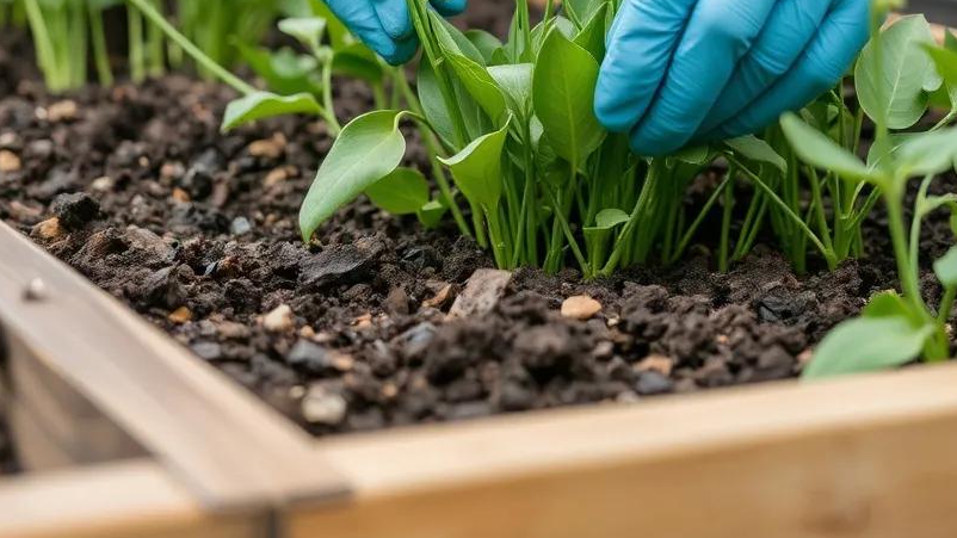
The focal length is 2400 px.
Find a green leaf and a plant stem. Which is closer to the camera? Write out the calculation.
Green leaf: pixel (567, 97), depth ≈ 88.7 cm
Plant stem: pixel (173, 31), depth ≈ 110.0 cm
Compare the depths: 88.7 < 110.0
Answer: green leaf
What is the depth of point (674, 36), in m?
0.906
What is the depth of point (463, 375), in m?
0.818
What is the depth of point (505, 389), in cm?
79.6
